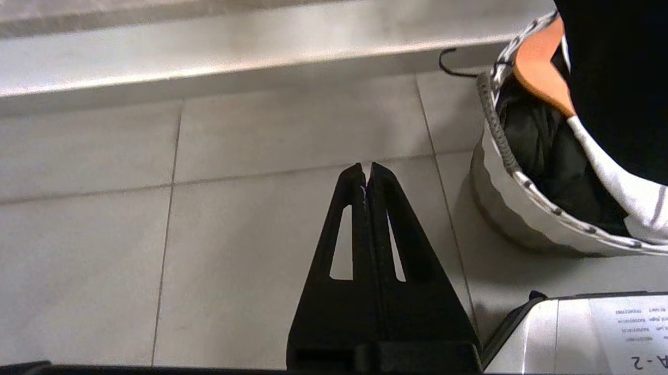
the spot at pixel [464, 179] depth from viewpoint: 0.756 metres
est. distance the spot at pixel [478, 114] to the spot at pixel [464, 179]: 0.173 metres
depth margin the spot at pixel [71, 324] over the spot at pixel [568, 346]: 0.277 metres
